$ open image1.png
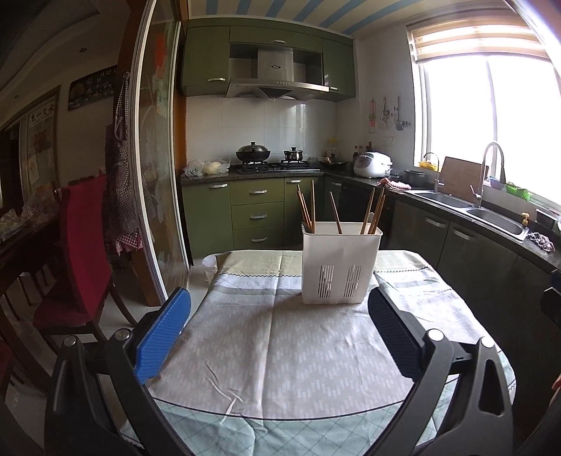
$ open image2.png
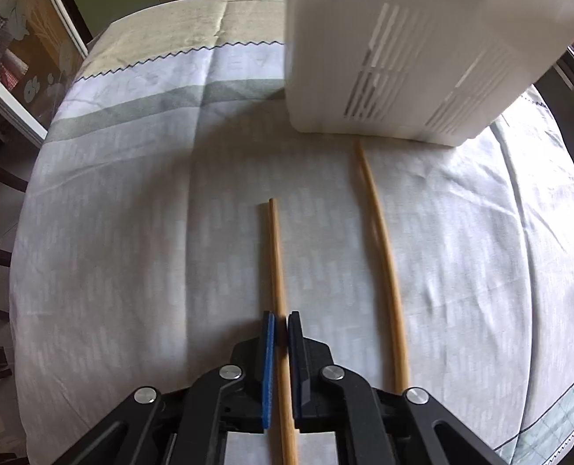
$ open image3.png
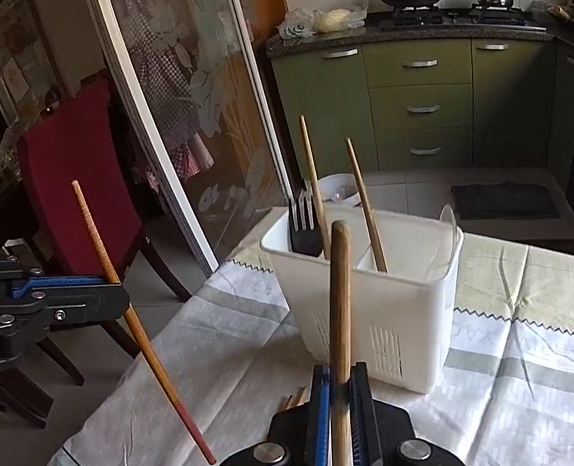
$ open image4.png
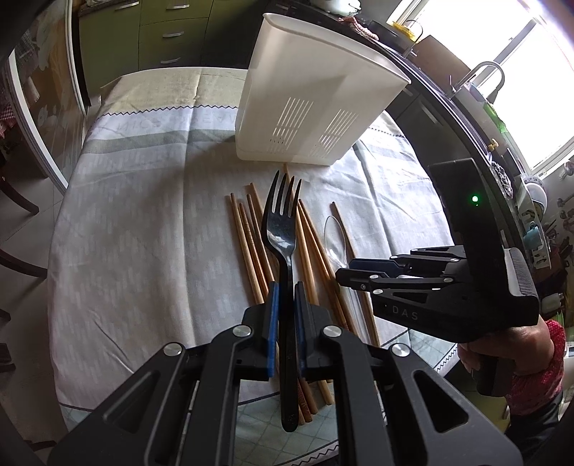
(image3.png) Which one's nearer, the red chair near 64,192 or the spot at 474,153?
red chair near 64,192
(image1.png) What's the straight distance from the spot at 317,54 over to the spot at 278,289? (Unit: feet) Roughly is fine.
8
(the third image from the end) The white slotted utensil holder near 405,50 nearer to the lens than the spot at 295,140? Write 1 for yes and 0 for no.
1
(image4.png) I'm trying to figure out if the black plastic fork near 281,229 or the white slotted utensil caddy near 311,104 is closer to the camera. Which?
black plastic fork
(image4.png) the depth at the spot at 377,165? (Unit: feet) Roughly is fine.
1
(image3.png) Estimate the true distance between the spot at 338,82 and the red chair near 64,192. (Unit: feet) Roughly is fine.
4
